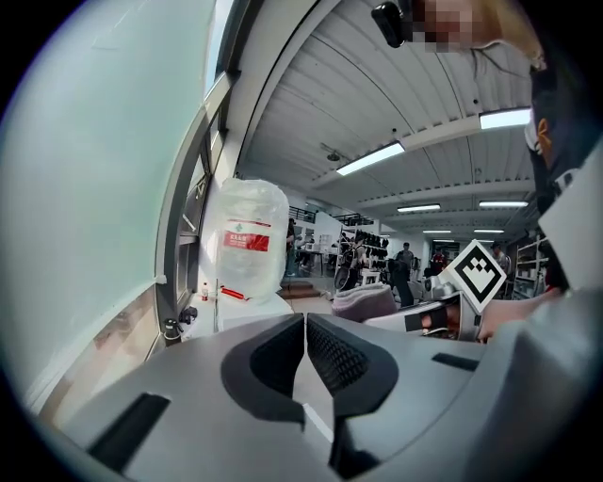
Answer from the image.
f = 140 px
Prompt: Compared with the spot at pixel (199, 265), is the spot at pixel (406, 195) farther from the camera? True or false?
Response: true

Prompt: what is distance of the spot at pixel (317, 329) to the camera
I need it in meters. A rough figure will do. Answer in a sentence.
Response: From the viewpoint of this photo, the spot at pixel (317, 329) is 0.1 m away.

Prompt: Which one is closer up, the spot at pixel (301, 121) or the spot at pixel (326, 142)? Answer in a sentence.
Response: Of the spot at pixel (301, 121) and the spot at pixel (326, 142), nearest the camera position is the spot at pixel (301, 121).

